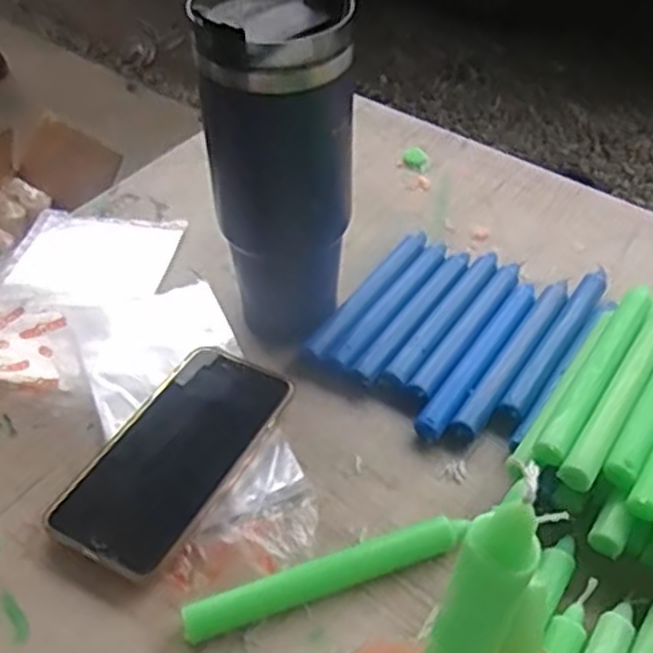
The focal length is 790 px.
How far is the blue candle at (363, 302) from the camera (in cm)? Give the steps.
Edges: (423, 233), (309, 354)
Physical size across the view ≈ 12.3 cm
Size in the image = √((423 − 309)² + (354 − 233)²) = 166 px
Depth = focal length × physical size ÷ size in the image = 790 × 12.3 ÷ 166 = 58.5 cm
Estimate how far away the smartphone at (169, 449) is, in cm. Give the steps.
Edges: (257, 365), (88, 556)
Physical size across the view ≈ 15.6 cm
Size in the image = √((257 − 88)² + (556 − 365)²) = 255 px
Depth = focal length × physical size ÷ size in the image = 790 × 15.6 ÷ 255 = 48.3 cm
